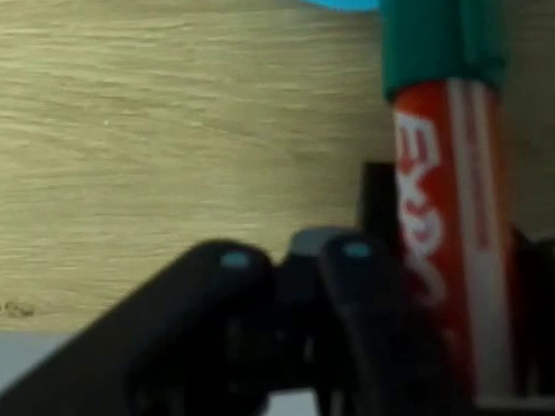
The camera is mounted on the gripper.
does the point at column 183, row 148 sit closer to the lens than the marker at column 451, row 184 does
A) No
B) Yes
A
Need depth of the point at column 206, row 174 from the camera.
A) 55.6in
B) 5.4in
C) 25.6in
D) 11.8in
D
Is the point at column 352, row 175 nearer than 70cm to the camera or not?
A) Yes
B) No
A
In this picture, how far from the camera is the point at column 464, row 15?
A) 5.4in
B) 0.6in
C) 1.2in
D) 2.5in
A
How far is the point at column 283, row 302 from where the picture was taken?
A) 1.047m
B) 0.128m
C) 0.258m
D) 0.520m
B
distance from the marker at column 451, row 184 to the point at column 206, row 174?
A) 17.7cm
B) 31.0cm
A
